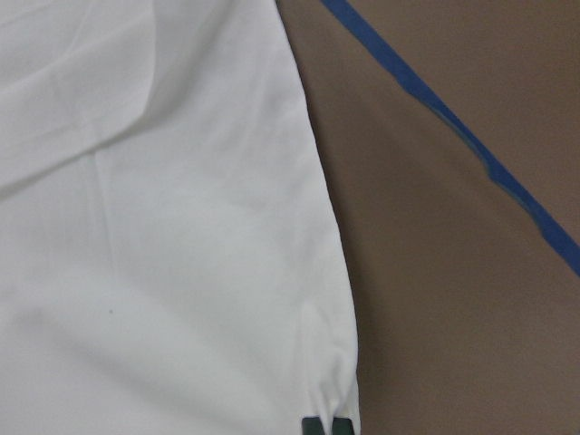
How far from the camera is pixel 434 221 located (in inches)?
8.66

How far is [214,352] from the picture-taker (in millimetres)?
237

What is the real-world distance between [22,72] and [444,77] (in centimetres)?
24.7

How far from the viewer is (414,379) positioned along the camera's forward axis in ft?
0.736

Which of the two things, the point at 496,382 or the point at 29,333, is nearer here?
the point at 496,382

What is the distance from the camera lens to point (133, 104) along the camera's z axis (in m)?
0.244

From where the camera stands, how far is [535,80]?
0.210 metres

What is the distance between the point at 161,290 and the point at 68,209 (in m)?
0.076

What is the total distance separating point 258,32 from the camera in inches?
9.10

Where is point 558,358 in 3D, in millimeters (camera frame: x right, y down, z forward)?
(136, 72, 212)

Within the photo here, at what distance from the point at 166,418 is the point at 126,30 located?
8.96 inches

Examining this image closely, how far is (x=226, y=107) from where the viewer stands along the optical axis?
235 millimetres

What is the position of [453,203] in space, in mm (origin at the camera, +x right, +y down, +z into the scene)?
(85, -7, 218)

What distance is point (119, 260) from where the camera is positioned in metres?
0.248

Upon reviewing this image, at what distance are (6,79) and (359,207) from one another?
0.228 m

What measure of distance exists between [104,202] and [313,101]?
13.5 cm

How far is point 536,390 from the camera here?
0.704 ft

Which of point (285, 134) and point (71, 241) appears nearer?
point (285, 134)

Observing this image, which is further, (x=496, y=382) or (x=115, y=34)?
(x=115, y=34)

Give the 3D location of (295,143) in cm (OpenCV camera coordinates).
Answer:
(0.3, -4.0, 23.0)

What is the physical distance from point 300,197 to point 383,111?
6.4 cm
